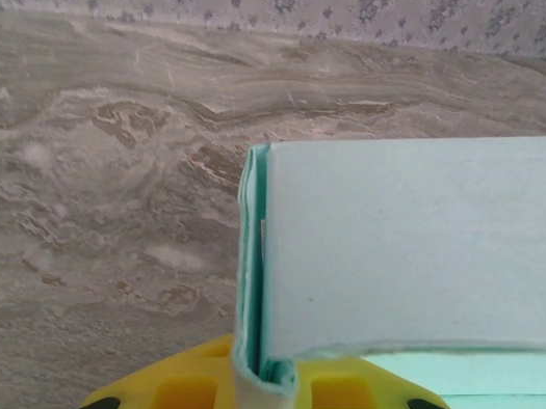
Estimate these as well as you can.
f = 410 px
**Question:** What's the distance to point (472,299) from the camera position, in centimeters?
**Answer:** About 5.1 cm

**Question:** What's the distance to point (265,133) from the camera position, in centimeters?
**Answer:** About 32.7 cm

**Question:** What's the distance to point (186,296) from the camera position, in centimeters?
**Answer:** About 21.8 cm

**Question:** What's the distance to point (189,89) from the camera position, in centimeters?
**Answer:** About 33.4 cm

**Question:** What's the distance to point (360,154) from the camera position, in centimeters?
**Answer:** About 6.5 cm

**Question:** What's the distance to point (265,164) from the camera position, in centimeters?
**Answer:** About 6.6 cm

